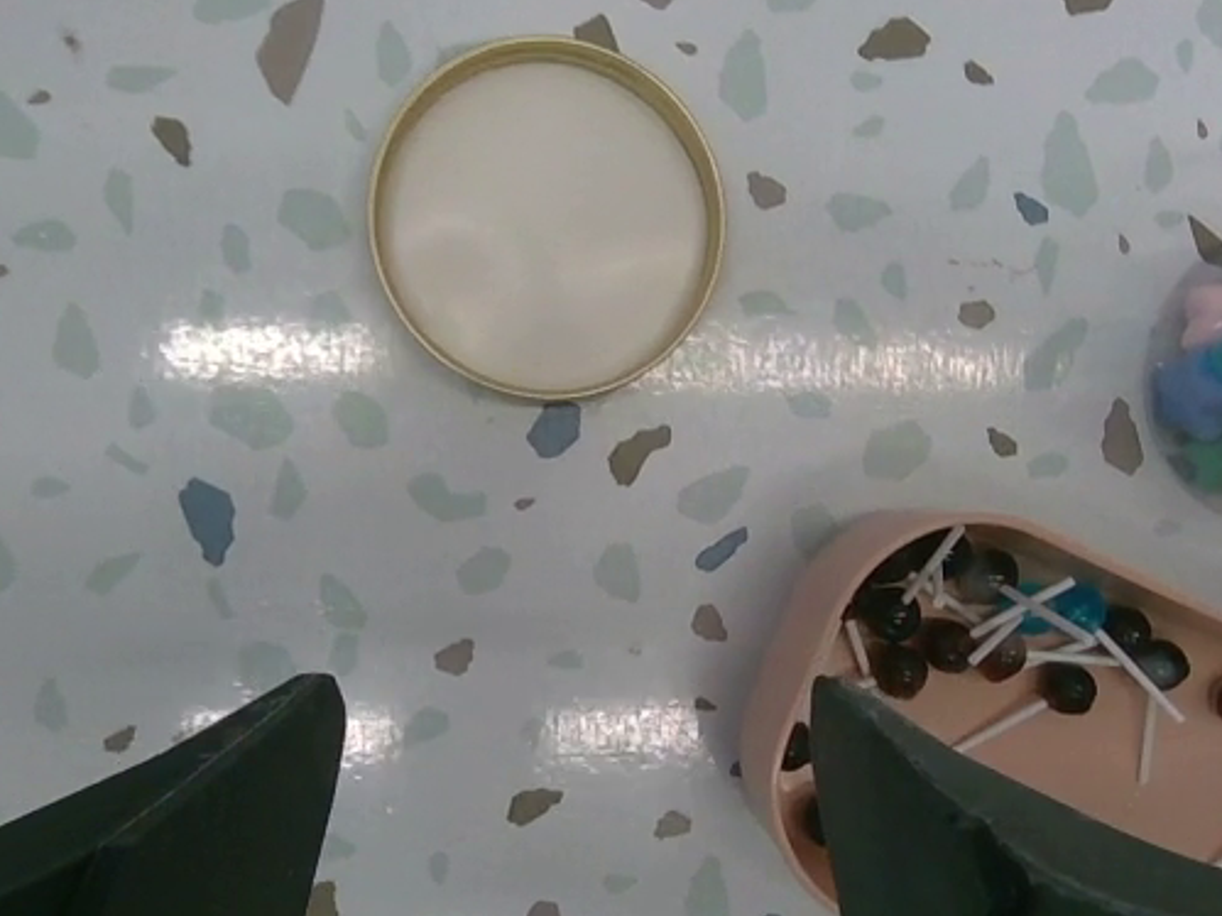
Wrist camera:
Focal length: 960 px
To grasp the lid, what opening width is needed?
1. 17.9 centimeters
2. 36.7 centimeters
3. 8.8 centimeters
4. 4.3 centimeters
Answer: 3
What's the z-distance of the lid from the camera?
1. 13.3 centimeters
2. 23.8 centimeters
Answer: 2
